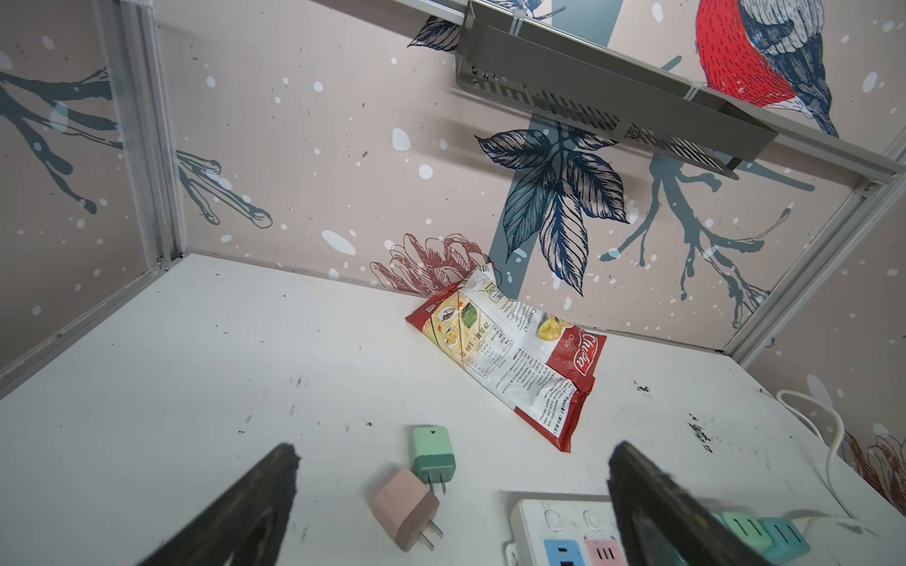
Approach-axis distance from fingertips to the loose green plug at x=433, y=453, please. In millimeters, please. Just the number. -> 151
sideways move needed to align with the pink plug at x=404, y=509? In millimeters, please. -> 38 to the left
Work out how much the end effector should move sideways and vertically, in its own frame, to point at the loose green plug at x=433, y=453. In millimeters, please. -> 15 to the left, 206 down
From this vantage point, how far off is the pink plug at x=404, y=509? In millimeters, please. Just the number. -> 273
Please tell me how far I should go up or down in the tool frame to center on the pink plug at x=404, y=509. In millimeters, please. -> 202 down
